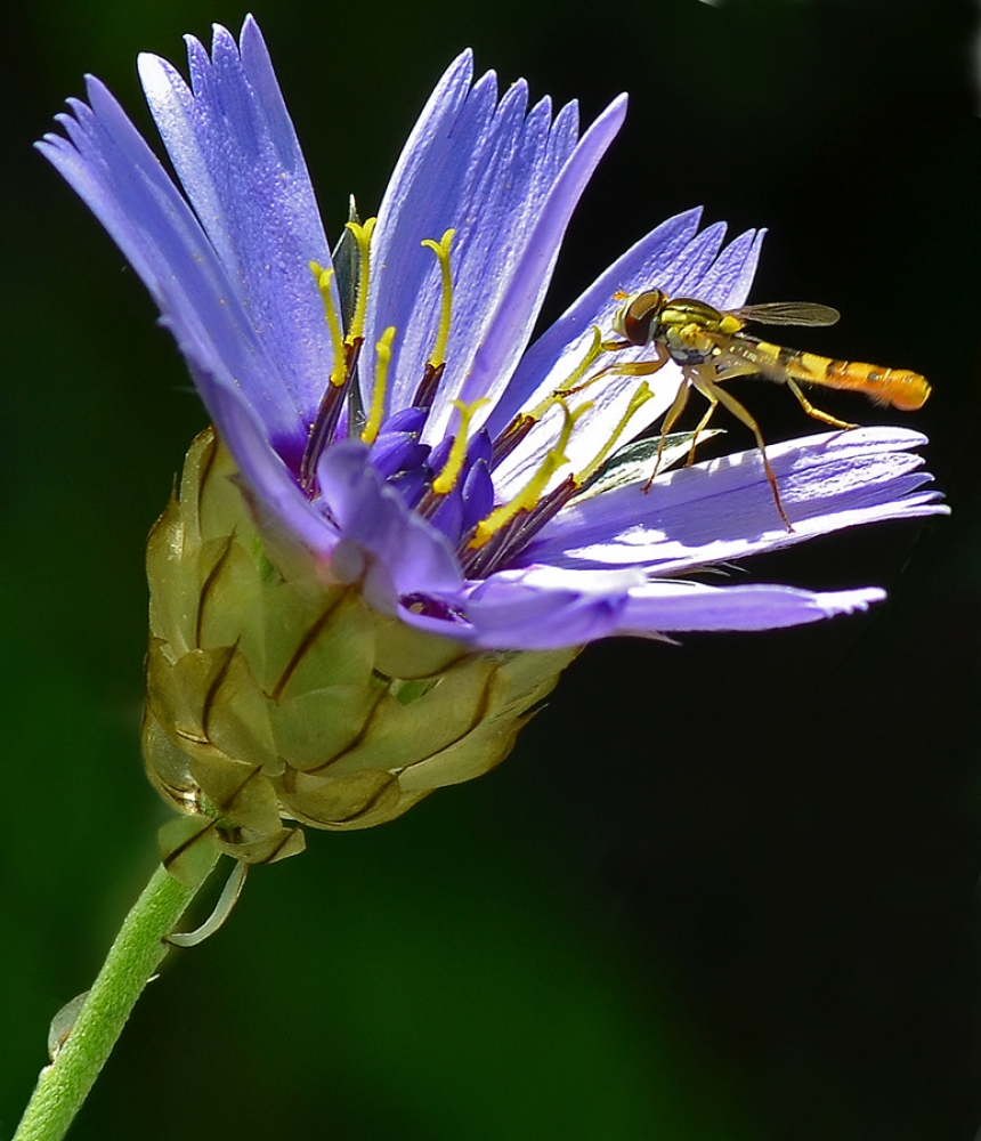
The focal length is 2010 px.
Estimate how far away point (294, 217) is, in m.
0.06
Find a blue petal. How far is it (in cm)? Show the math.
Location: (743, 506)
Opposite edges: (520, 557), (921, 464)
Span in the image = sqrt((921 - 520)**2 + (557 - 464)**2) = 412 px
Actual span ~ 1.3 cm
Depth = focal length * actual span / span in the image = 2010 * 1.3 / 412 = 6.3 cm
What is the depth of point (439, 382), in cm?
6.8
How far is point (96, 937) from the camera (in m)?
0.09
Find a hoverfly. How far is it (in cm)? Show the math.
Location: (746, 355)
Opposite edges: (614, 330), (924, 401)
Span in the image = sqrt((924 - 614)**2 + (401 - 330)**2) = 318 px
Actual span ~ 1.0 cm
Depth = focal length * actual span / span in the image = 2010 * 1.0 / 318 = 6.3 cm
